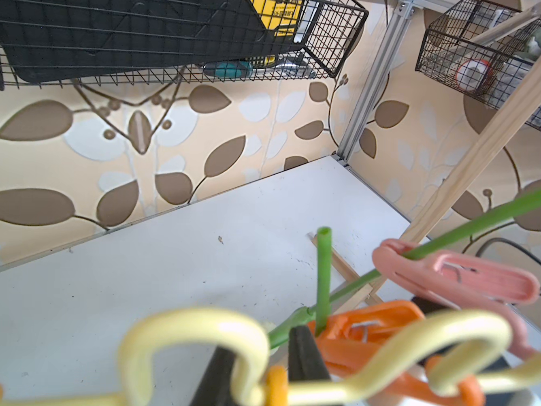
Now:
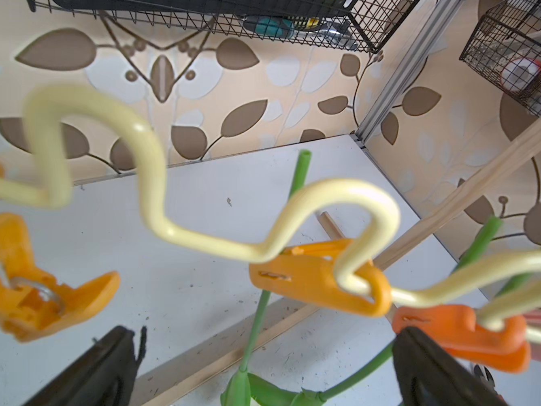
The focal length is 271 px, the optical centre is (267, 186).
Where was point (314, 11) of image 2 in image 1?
[266, 50]
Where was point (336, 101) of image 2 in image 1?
[312, 126]
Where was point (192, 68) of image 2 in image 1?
[167, 118]
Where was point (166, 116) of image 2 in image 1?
[148, 166]
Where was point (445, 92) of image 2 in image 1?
[411, 102]
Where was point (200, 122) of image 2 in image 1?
[183, 167]
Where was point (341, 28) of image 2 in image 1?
[297, 61]
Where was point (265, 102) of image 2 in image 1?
[243, 138]
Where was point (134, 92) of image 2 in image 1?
[113, 149]
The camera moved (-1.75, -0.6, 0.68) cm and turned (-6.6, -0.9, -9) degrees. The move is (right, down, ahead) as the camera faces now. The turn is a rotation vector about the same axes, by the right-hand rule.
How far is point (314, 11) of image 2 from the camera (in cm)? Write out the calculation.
In image 1: (266, 50)
Lens distortion: small, but non-square pixels can throw off triangulation
Depth by eye ~ 26.4 cm
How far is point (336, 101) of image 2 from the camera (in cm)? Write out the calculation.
In image 1: (312, 126)
Lens distortion: small
Corrected for the turn = (312, 126) rotated by (6.6, 0.9, 9) degrees = (330, 101)
Shift in x = 330 - 336 = -6 px, too small to triangulate
Depth by eye ~ 68.7 cm
